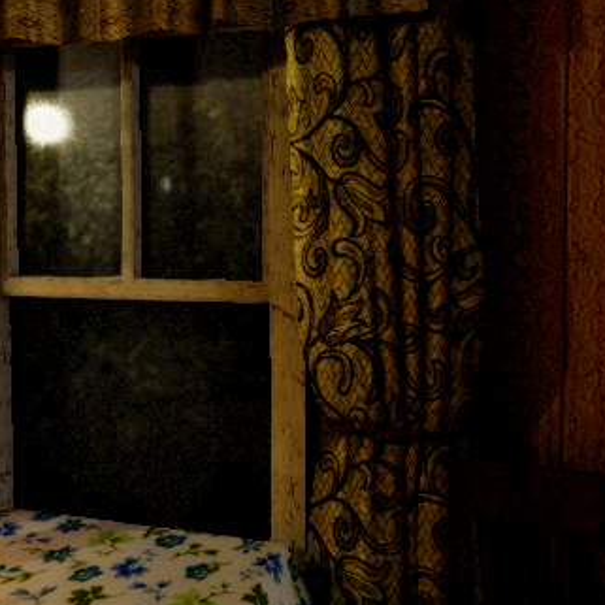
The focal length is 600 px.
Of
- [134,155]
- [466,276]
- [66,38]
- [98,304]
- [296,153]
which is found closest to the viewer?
[466,276]

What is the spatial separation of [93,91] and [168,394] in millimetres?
888

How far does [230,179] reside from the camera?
5.37 feet

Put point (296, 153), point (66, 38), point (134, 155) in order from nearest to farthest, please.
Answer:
point (296, 153) < point (66, 38) < point (134, 155)

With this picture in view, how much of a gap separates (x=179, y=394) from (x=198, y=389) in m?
0.06

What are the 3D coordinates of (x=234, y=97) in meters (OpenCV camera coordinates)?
(-0.18, -0.56, 1.61)

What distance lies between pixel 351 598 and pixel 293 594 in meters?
0.13

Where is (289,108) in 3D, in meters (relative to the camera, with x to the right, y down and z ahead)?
(-0.03, -0.45, 1.36)

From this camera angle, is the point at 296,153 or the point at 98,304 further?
the point at 98,304

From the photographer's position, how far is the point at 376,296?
4.39 feet

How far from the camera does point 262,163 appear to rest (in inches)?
61.5

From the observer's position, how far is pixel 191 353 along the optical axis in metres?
1.74

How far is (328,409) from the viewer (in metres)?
1.43

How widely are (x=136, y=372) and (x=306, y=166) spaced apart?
822mm

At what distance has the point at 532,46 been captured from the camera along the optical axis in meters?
1.30

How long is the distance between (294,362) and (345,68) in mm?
724

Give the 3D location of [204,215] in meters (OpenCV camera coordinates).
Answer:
(-0.26, -0.25, 1.67)

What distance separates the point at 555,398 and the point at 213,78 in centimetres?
120

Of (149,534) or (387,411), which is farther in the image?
(149,534)

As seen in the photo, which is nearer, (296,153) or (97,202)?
(296,153)

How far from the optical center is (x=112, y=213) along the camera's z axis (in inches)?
69.3

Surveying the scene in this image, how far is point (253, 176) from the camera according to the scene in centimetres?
162

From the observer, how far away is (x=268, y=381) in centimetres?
167
